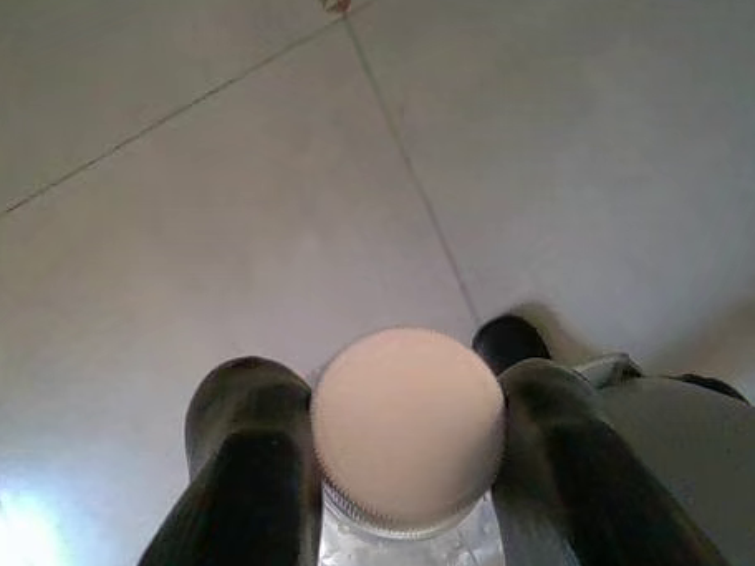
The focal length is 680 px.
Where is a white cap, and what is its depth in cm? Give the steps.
Pixel: (408, 406)
Edge pixels: (407, 328), (407, 532)
Size in pixels = 532 − 328 = 204 px
Physical size ≈ 2.7 cm
Distance = focal length × physical size ÷ size in pixels = 680 × 2.7 ÷ 204 = 9.0 cm
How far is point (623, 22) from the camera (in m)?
0.569
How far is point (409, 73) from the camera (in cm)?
60.5
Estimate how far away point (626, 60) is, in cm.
57.3
